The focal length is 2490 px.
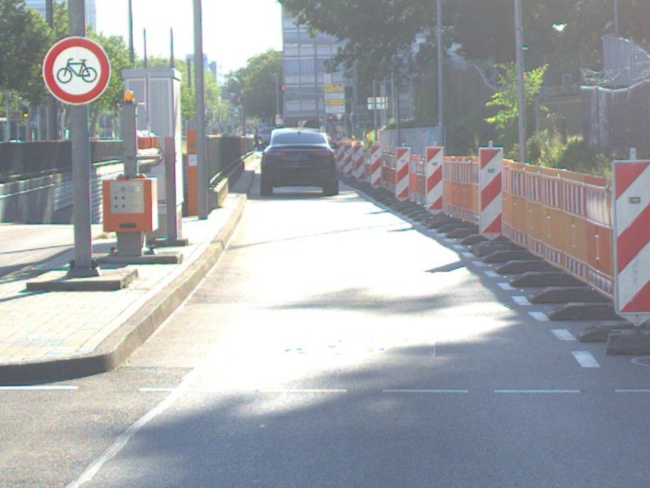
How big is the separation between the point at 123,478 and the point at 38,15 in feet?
218

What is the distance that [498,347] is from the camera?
1765 cm

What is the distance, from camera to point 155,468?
11.5m

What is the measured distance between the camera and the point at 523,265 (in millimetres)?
26368

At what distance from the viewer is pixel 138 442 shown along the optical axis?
1241 centimetres

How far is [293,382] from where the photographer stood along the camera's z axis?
15.2 meters

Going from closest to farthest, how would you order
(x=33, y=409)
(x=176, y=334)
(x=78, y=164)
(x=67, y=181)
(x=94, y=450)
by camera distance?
(x=94, y=450), (x=33, y=409), (x=176, y=334), (x=67, y=181), (x=78, y=164)

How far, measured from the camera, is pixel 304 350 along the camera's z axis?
17.6 metres

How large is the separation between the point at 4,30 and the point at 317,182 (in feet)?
33.0

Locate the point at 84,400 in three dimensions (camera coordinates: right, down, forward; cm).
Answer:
(-137, 88, 1429)

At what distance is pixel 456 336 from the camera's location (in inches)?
740

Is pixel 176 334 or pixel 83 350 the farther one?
pixel 176 334

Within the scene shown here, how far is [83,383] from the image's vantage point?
595 inches

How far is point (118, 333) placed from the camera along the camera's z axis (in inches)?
683

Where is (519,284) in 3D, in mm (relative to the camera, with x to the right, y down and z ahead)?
(1944, 396, 24803)

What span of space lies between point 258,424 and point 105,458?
1.70 m

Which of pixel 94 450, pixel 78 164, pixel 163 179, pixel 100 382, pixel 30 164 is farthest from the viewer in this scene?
pixel 78 164

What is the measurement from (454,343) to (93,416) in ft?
16.0

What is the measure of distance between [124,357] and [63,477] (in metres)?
4.60

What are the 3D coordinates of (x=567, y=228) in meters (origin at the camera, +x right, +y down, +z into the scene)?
(2.53, -0.16, 25.89)

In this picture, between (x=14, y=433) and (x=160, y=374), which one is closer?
(x=14, y=433)

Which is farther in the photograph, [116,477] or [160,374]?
[160,374]

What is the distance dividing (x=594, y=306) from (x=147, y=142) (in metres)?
11.7
